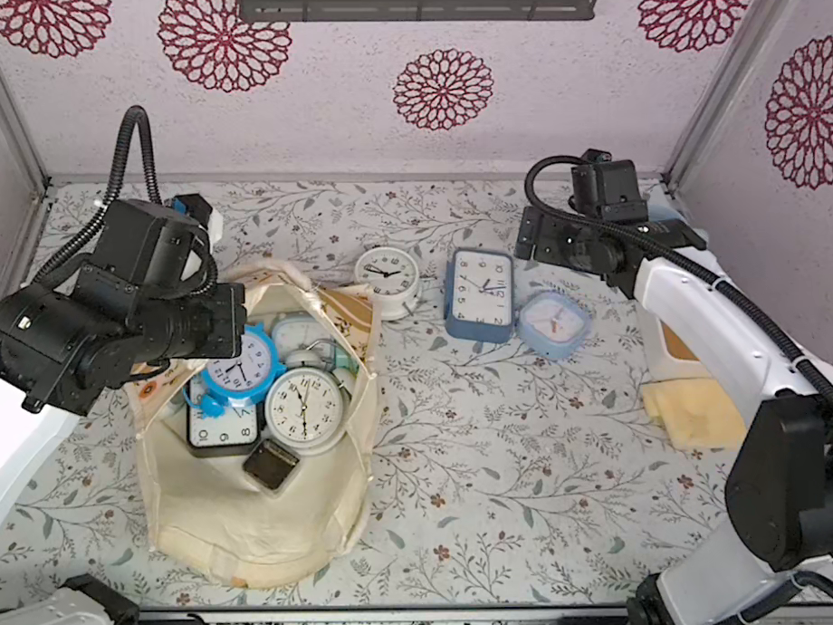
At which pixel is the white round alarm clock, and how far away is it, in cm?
(390, 274), 104.4 cm
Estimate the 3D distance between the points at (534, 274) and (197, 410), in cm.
57.0
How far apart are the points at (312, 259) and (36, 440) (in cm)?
72.9
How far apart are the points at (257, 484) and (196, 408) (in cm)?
12.6
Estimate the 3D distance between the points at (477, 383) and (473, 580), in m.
0.265
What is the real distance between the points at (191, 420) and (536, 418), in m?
0.476
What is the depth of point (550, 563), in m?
0.821
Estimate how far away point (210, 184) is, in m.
1.229
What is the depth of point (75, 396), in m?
0.435
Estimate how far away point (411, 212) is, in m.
1.192
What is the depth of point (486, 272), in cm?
107.1
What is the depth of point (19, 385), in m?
0.416
